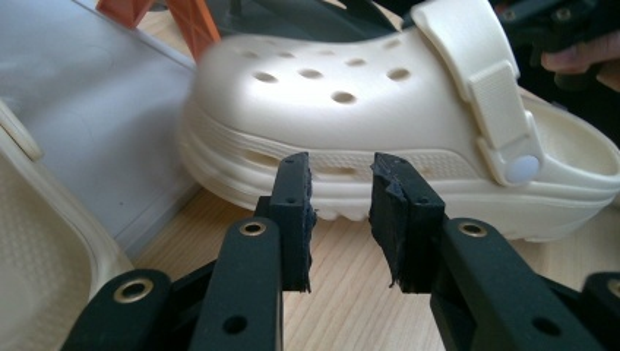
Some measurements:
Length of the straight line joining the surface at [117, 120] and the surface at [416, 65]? 19 centimeters
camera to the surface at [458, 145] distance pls 16 centimeters
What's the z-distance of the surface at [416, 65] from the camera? 15 centimeters
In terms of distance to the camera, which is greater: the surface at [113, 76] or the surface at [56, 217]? The surface at [113, 76]
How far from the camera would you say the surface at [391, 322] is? 19 centimeters
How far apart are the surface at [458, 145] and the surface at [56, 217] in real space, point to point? 18 centimeters
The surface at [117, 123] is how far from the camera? 21 centimeters
